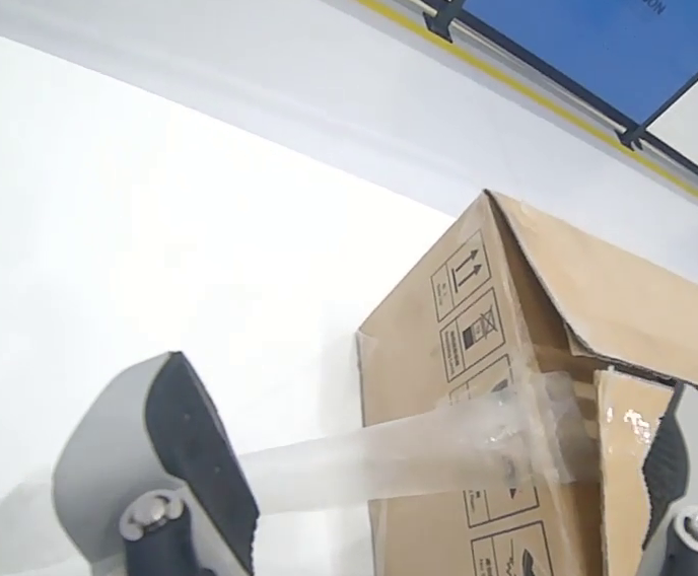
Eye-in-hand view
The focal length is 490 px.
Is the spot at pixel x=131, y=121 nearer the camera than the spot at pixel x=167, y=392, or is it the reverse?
The spot at pixel x=167, y=392.
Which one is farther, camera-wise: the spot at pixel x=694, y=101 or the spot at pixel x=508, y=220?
The spot at pixel x=694, y=101.
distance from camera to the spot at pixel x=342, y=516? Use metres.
0.294 m.
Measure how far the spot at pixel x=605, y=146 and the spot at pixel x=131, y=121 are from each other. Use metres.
2.838 m.
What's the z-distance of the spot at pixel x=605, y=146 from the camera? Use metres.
2.655 m.
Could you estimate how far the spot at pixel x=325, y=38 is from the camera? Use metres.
1.851 m.
